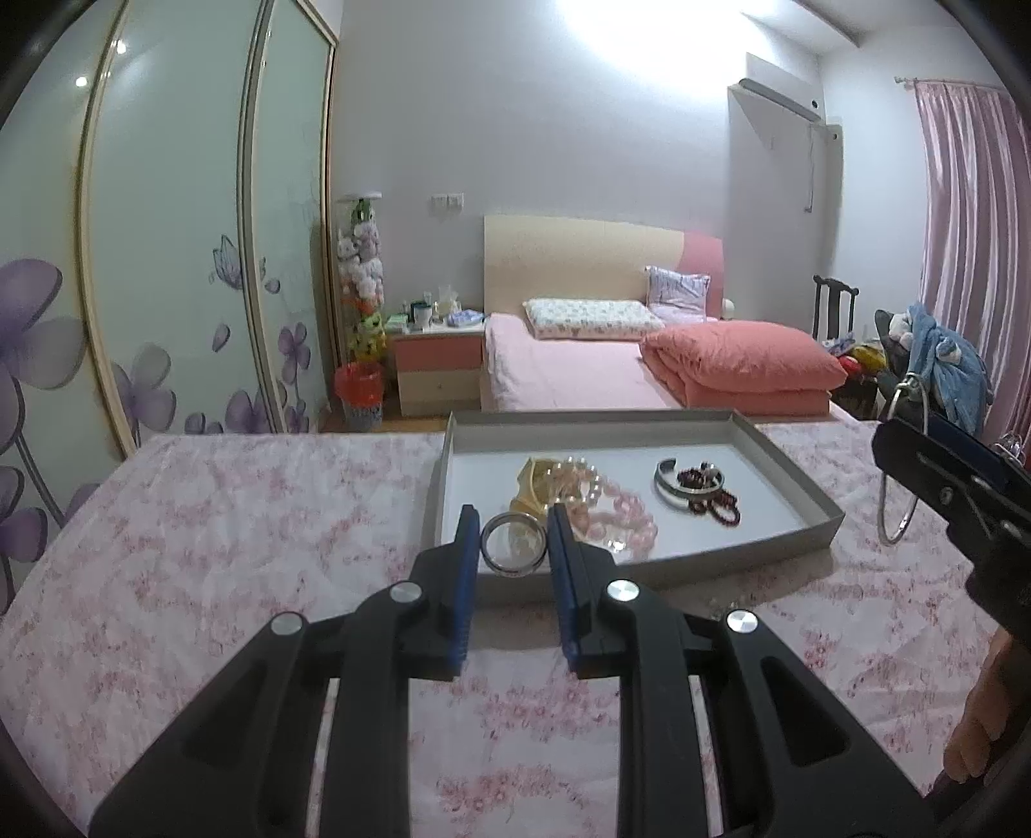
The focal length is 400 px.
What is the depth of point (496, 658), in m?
0.192
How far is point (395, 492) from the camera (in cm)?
32.5
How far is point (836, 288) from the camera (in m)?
1.810
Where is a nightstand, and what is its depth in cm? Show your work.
Position in the image: (438, 361)
Edges: (436, 325), (441, 415)
Span in the image = sqrt((441 - 436)^2 + (415 - 325)^2) = 90 px
True span ≈ 46.0 cm
Distance = focal length * true span / span in the image = 400 * 46.0 / 90 = 204.4 cm
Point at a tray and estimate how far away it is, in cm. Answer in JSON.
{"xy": [789, 516], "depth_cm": 28.9}
